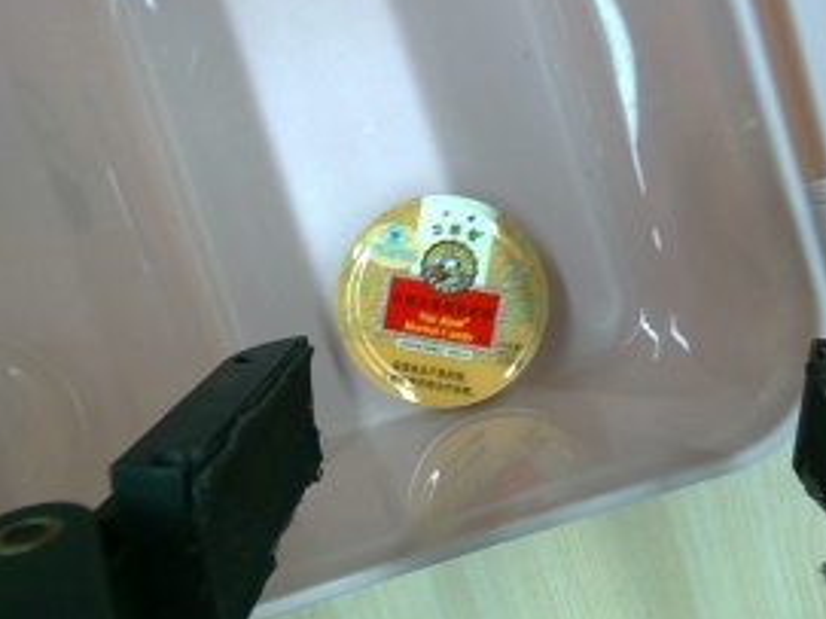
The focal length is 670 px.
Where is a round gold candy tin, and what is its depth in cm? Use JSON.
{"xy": [446, 303], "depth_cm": 21.8}
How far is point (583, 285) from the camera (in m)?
0.242
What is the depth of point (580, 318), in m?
0.244
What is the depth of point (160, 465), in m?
0.061
